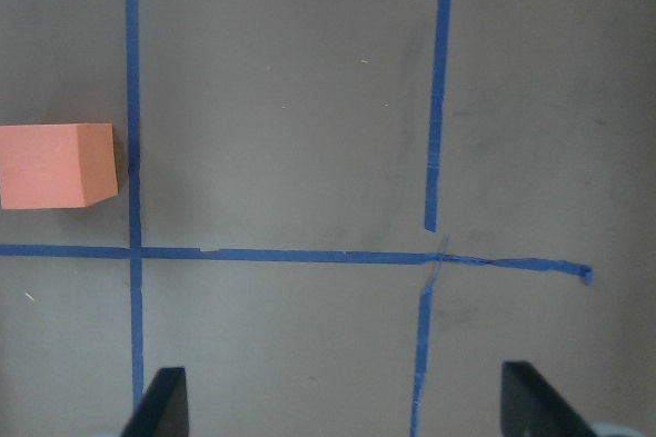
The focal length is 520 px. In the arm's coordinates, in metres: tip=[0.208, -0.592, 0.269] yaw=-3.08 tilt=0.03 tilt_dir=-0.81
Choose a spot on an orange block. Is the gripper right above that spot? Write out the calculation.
Orange block: pixel (53, 166)
Spot straight below the gripper: (325, 233)
Error right in the picture ≈ -0.192 m
Error up in the picture ≈ 0.062 m
Picture right, in the arm's axes = (cos(yaw), sin(yaw)) = (cos(-3.08), sin(-3.08)) = (-0.998, -0.062)
Picture up, in the arm's axes = (-sin(yaw), cos(yaw)) = (0.062, -0.998)
Move = error right × picture right + error up × picture up = -0.192 × (-0.998, -0.062) + 0.062 × (0.062, -0.998) = (0.195, -0.050) m
Goal = tip + move = (0.208, -0.592) + (0.195, -0.050) = (0.403, -0.642) m
Length of the move = √(0.195² + (-0.050)²) = 0.201 m
Lined up (within 0.02 m)? 0.201 ≥ 0.02, so no
